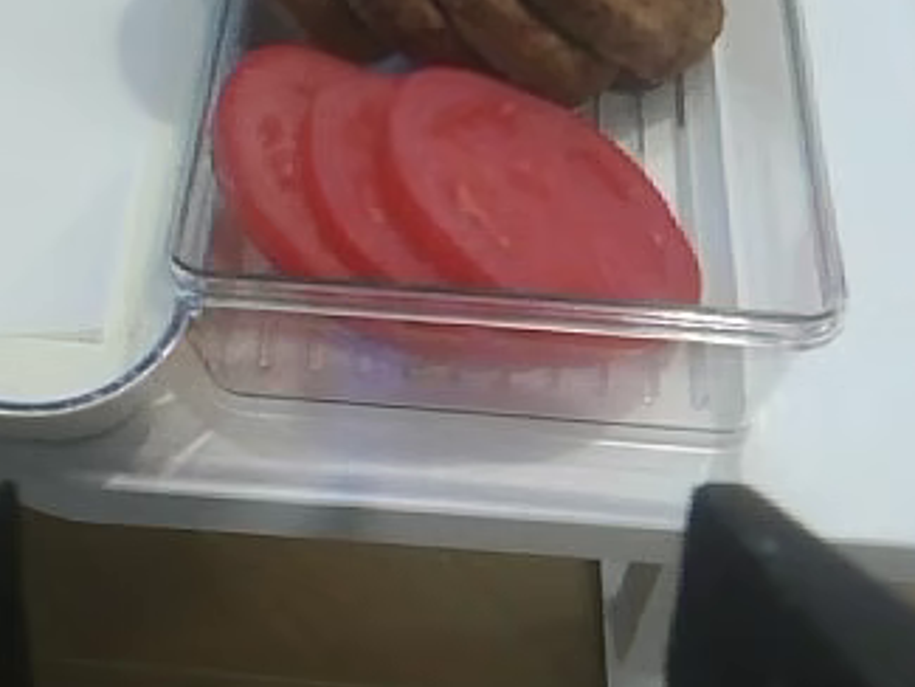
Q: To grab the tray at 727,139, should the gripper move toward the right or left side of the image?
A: right
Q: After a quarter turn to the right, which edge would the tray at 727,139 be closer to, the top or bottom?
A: bottom
